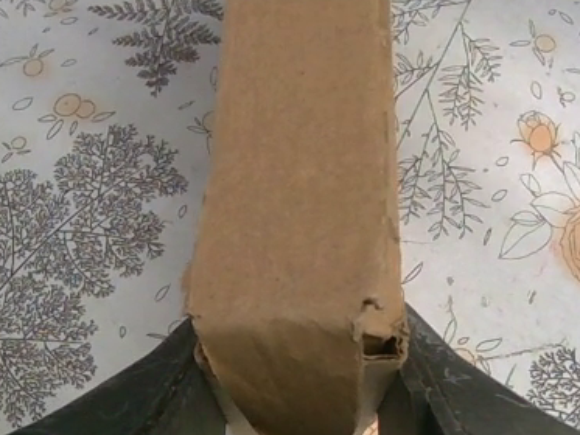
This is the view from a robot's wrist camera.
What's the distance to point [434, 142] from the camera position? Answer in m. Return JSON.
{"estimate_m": 0.272}
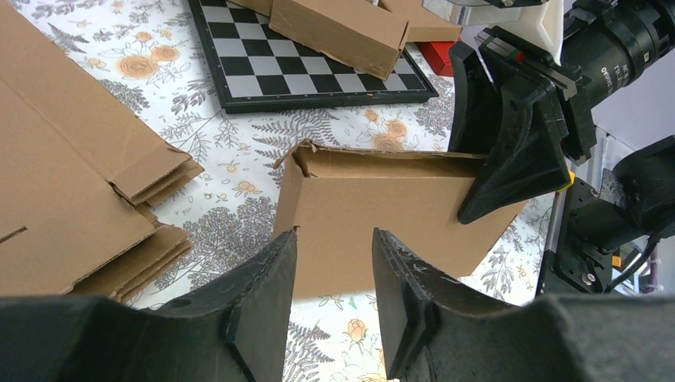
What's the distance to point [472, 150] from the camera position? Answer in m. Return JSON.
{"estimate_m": 0.265}
